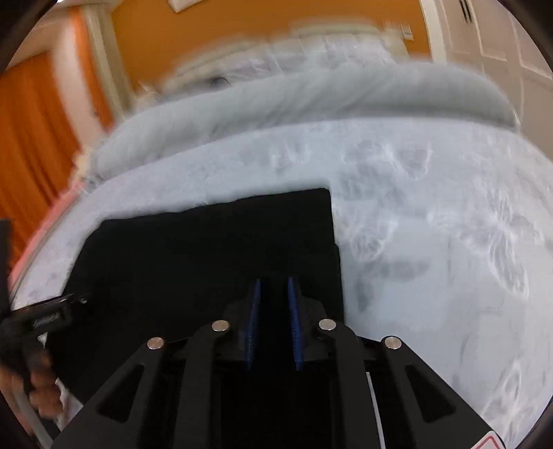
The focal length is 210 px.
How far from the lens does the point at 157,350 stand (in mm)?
60

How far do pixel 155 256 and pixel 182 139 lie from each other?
0.537 meters

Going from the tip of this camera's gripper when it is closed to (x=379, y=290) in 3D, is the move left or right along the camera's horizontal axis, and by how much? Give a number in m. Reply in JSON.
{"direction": "right", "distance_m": 0.069}

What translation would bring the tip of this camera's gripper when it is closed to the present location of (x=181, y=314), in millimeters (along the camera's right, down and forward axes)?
(-77, 27, 18)

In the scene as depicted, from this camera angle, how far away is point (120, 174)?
70.1 cm

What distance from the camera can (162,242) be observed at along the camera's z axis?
0.208m

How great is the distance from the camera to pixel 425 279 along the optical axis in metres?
0.126

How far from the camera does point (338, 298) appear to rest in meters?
0.131

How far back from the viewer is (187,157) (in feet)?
1.665

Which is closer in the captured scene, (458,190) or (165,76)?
(458,190)

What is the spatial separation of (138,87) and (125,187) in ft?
6.034

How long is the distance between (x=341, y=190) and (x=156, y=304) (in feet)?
0.715

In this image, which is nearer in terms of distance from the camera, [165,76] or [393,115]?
[393,115]

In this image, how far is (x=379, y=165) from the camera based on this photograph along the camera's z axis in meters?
0.252

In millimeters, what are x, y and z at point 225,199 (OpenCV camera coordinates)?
(-69, -43, 274)

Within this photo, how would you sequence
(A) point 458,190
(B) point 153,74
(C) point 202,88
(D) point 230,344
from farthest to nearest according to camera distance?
(B) point 153,74, (C) point 202,88, (A) point 458,190, (D) point 230,344

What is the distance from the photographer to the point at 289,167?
0.981 ft

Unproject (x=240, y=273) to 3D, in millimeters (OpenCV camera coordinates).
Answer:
(-30, 32, 164)

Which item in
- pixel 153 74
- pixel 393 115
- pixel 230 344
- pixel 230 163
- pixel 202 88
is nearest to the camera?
pixel 230 344

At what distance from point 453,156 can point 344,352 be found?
34.9 centimetres

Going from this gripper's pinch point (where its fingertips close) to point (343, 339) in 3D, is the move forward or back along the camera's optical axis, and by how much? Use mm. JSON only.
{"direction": "back", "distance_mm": 60}

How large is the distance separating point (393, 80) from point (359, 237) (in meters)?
0.481

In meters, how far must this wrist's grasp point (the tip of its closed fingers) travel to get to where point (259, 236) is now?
0.072

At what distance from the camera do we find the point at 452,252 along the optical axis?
13.2cm

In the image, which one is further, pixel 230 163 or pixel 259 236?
pixel 230 163

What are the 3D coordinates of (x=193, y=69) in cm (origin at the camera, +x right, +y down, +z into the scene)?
(-62.9, -120.5, 115.4)

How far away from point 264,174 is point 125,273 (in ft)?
0.738
